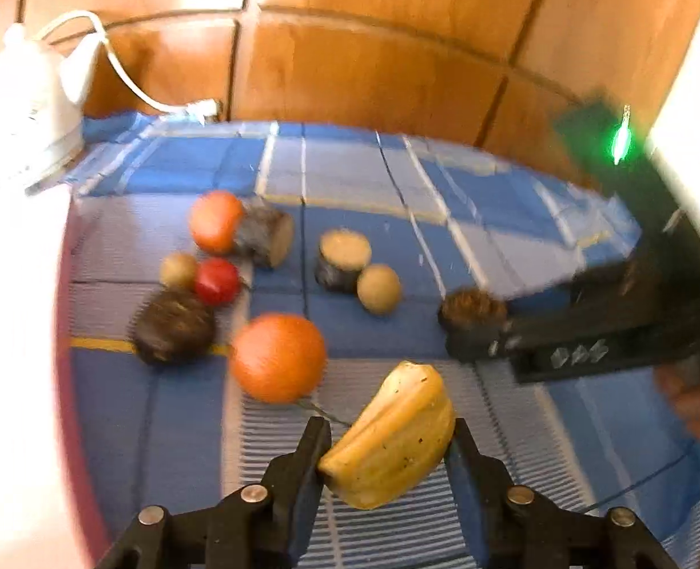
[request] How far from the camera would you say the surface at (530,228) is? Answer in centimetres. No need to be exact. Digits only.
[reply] 35
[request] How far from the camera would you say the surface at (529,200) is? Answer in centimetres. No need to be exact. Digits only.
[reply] 40
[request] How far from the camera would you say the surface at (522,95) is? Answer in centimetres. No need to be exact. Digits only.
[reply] 46
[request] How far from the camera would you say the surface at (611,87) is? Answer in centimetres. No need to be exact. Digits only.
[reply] 43
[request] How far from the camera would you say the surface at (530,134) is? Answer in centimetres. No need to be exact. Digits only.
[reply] 50
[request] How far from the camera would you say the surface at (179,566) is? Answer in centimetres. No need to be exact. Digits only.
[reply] 5
